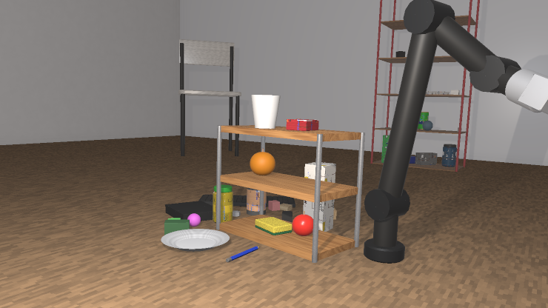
Of the two, the sponge near <273, 226> and pixel <398, 144>, the one nearest the camera is pixel <398, 144>.
The plate near <195, 239> sits 117.8 centimeters from the camera.
Seen from the camera, of the pencil near <241, 254> and the block near <175, 225> the further one is the block.
Looking through the camera, pixel <10, 196> is about 165.9 centimeters away.
By my estimate, pixel <372, 174> is 248.1 centimeters from the camera.
Going straight from pixel <411, 103> to the pencil near <241, 254> covers 53.4 centimeters.
